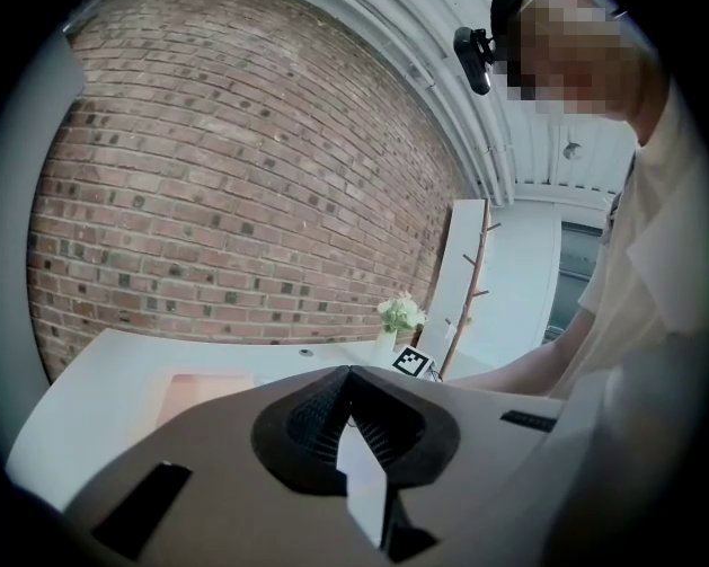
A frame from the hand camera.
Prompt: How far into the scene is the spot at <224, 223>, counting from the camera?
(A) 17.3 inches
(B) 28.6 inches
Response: A

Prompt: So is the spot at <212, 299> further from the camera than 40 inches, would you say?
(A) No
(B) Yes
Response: A

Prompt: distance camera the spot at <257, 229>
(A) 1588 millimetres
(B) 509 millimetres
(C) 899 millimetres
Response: B

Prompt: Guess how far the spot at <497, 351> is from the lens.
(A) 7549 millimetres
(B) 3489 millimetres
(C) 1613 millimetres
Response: C

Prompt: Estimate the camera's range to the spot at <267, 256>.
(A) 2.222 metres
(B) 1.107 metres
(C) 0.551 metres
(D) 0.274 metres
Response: C

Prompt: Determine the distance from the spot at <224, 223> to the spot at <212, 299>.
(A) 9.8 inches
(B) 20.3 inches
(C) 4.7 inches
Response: A

